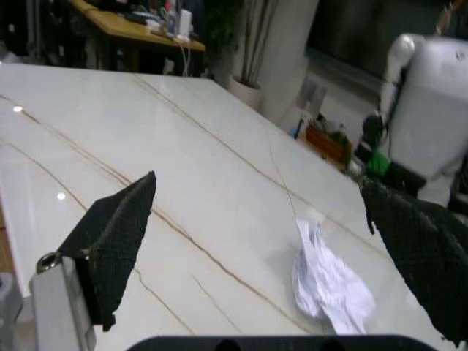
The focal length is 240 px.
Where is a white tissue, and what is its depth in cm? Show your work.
Position in the image: (327, 288)
Edge pixels: (296, 303), (345, 265)
Size in the image = √((345 − 296)² + (303 − 265)²) = 62 px
Real size ≈ 9.5 cm
Depth = focal length × real size / size in the image = 240 × 9.5 / 62 = 36.8 cm
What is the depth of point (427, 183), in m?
0.665
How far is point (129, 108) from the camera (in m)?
0.636
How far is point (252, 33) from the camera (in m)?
2.489
